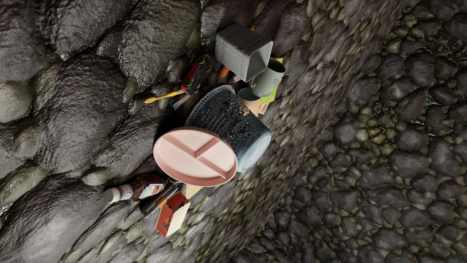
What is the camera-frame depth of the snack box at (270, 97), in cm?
121.9
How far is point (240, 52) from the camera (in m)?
0.772
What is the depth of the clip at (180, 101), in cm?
83.3
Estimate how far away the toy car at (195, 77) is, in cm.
80.4
